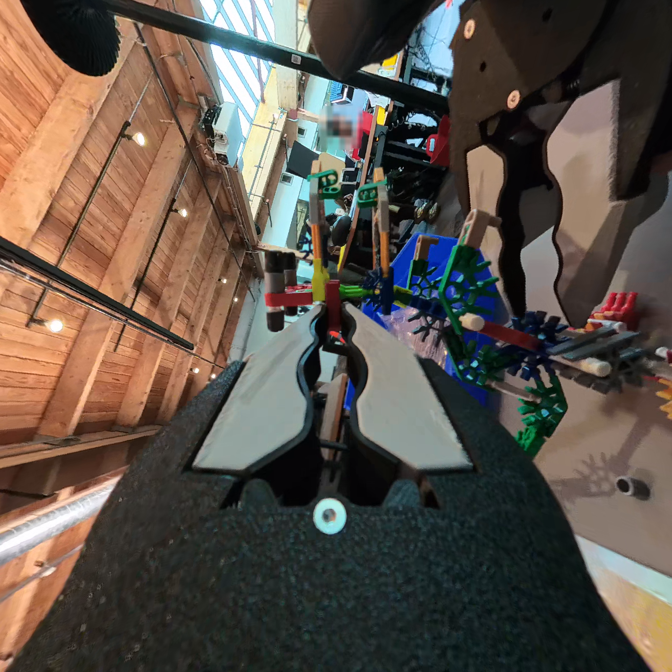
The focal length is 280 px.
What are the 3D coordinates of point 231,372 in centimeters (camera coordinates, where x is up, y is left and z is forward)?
(-1.2, 3.3, 9.0)

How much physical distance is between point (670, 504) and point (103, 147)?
434.4 centimetres

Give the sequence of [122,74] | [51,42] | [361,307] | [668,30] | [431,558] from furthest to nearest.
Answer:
[122,74] → [51,42] → [361,307] → [668,30] → [431,558]

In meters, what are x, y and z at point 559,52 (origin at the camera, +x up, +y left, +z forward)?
(0.106, -0.084, 0.105)

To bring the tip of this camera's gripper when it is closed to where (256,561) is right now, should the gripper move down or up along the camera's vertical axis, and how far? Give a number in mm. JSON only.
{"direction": "down", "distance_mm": 52}

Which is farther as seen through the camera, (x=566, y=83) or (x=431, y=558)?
(x=566, y=83)

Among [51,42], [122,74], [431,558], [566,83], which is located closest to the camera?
[431,558]

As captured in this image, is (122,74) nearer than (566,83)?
No

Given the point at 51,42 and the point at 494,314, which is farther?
the point at 51,42

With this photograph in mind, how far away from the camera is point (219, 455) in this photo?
0.216 feet

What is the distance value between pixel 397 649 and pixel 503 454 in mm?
44

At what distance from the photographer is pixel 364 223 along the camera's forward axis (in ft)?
7.000

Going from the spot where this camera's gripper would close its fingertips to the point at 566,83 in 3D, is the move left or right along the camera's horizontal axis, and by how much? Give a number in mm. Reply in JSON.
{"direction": "right", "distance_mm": 91}

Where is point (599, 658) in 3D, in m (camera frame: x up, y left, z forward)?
(-0.043, -0.035, 0.037)

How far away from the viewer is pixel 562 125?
11.5 centimetres

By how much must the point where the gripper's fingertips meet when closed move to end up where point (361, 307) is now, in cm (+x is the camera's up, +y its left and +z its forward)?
(4.4, -5.1, 42.6)

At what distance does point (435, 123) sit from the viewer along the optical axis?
2.858 metres

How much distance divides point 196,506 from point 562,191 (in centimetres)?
17.2

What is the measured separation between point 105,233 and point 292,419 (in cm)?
426.9

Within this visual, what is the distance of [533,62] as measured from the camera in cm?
11.4

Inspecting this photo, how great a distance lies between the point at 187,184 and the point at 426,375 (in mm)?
5629

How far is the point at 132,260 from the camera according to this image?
340.4cm

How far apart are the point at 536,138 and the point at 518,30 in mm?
49

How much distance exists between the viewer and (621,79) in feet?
0.314

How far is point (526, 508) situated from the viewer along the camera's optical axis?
5.6 centimetres

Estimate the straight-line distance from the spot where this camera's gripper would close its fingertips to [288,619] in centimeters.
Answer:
12.5

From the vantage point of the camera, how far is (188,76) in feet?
12.067
